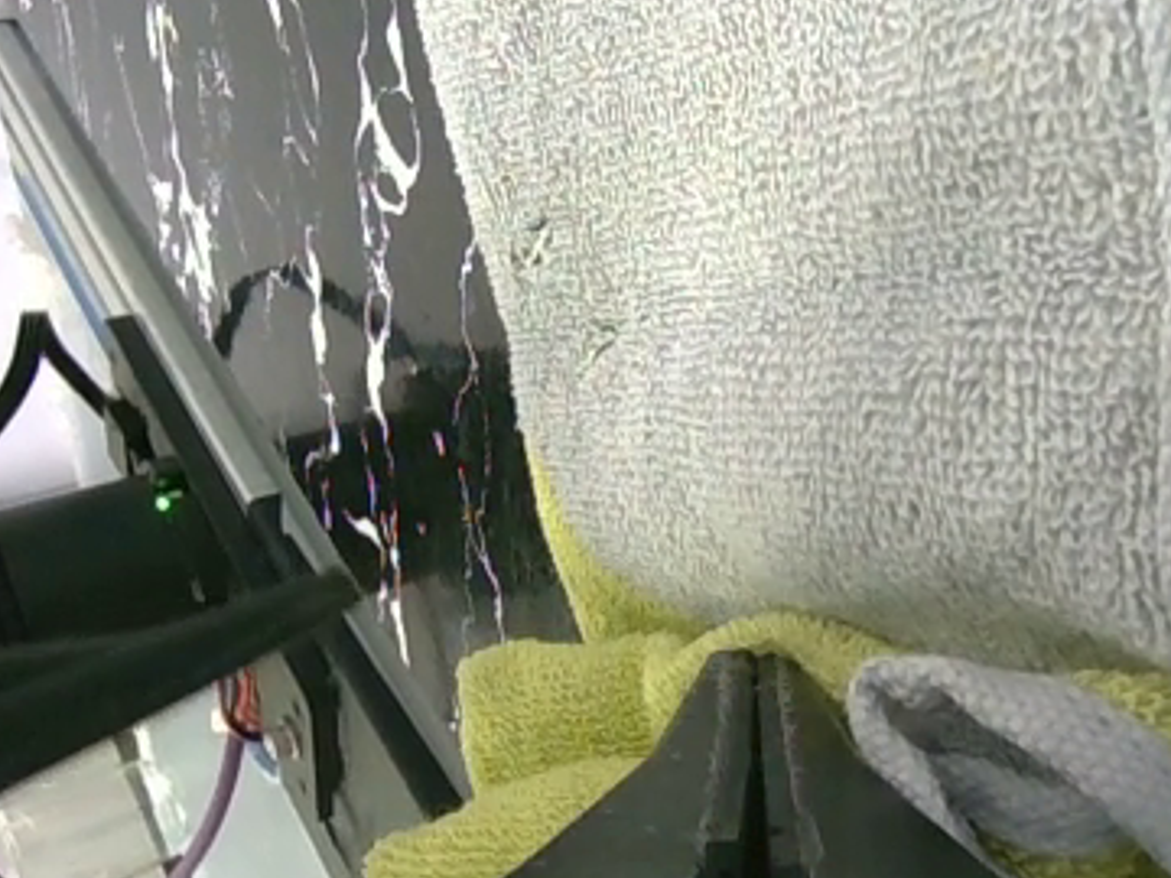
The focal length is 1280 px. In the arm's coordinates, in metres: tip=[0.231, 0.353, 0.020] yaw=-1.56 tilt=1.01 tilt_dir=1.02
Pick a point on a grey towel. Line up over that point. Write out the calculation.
Grey towel: at (863, 43)
Where the gripper would land: (835, 646)
Gap right in the picture ~ 0.016 m
Gap up in the picture ~ 0.070 m
Picture right, in the arm's axes = (cos(yaw), sin(yaw)) = (cos(-1.56), sin(-1.56)) = (0.011, -1.000)
Picture up, in the arm's axes = (-sin(yaw), cos(yaw)) = (1.000, 0.011)
Move = gap right * picture right + gap up * picture up = 0.016 * (0.011, -1.000) + 0.070 * (1.000, 0.011) = (0.070, -0.015) m
New position = tip + move = (0.231, 0.353) + (0.070, -0.015) = (0.301, 0.338) m
Distance to move = sqrt(0.070**2 + (-0.015)**2) = 0.072 m
Lined up to begin with (within 0.02 m)? 0.072 >= 0.02, so no
